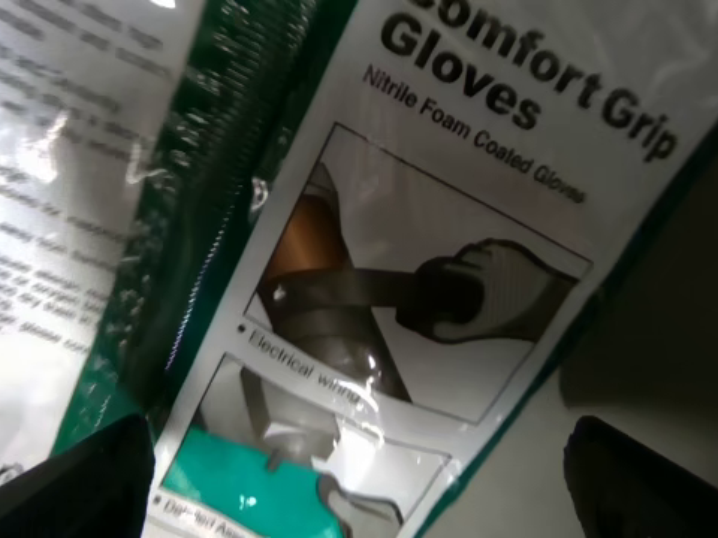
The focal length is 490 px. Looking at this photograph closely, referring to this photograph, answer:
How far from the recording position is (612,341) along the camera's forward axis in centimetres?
9.5

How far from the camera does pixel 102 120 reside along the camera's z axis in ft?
0.272

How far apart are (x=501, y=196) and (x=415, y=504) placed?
70 mm

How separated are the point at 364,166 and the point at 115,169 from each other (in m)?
0.044

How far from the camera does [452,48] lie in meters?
0.077

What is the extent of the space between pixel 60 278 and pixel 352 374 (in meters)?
0.059

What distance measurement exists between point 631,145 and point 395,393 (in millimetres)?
62

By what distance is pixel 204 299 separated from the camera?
0.093 m

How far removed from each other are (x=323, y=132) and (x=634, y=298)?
0.066 meters

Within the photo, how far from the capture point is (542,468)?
10.4 centimetres

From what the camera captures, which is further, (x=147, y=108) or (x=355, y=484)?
(x=355, y=484)

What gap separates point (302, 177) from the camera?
3.33 inches

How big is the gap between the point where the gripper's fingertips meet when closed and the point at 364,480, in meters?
0.015

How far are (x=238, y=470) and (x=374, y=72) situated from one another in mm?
84

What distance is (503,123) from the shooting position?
8.1 centimetres

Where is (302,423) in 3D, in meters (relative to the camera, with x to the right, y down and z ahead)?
(-0.012, 0.032, 0.100)

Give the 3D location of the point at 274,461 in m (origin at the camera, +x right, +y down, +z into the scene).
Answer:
(-0.018, 0.041, 0.103)

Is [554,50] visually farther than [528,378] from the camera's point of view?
No

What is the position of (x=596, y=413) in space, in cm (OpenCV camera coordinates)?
(4.9, 3.0, 10.0)

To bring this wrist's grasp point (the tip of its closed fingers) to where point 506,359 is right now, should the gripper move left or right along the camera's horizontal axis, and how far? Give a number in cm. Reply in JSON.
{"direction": "right", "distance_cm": 3.0}

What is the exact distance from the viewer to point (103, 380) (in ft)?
0.325

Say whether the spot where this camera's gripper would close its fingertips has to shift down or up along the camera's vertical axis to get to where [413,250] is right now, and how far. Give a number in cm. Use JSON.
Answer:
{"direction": "up", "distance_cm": 3.7}

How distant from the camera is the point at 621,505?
0.078 meters

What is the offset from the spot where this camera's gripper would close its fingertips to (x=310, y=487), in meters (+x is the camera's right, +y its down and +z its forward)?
(-0.010, 0.014, 0.010)

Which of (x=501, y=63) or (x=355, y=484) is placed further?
(x=355, y=484)
